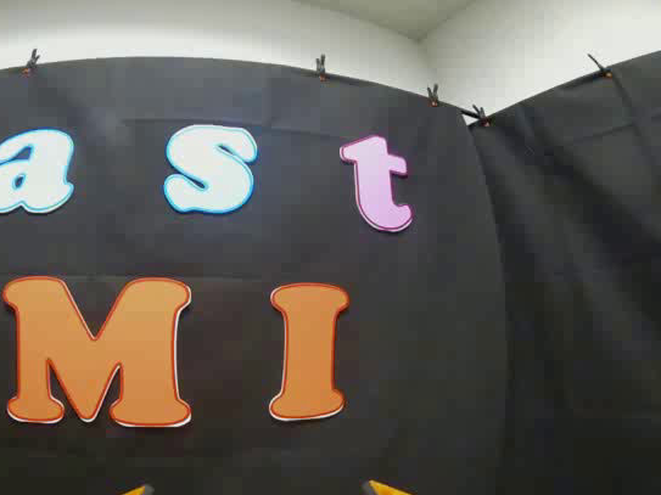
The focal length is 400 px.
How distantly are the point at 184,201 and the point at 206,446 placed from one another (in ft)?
1.713

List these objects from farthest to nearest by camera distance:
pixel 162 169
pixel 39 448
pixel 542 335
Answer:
1. pixel 542 335
2. pixel 162 169
3. pixel 39 448

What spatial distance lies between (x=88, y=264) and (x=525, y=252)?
3.197 ft

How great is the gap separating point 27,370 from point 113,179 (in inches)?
17.30

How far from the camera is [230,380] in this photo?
0.638m

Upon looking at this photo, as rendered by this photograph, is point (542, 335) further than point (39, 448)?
Yes

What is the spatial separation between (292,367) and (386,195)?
481mm

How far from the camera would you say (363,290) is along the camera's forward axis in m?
0.797

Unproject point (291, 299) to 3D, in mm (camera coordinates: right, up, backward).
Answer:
(-71, -110, -731)

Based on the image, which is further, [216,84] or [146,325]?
[216,84]

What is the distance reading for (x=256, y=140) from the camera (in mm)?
822

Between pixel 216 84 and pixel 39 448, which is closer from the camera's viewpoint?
pixel 39 448

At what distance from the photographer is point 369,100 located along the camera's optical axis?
998 millimetres

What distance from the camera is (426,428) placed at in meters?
0.754

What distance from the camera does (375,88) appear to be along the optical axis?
102.9 cm

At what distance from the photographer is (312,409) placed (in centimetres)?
67.7

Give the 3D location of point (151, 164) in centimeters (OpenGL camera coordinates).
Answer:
(-33.7, 20.2, -71.8)

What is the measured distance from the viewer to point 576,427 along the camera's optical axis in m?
0.692

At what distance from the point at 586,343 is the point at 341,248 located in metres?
0.607

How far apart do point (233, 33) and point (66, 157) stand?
0.934m

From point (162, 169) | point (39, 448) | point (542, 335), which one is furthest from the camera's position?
point (542, 335)

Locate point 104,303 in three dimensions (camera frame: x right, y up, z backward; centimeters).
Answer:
(-38.5, -9.8, -59.8)

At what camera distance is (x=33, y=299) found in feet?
1.796
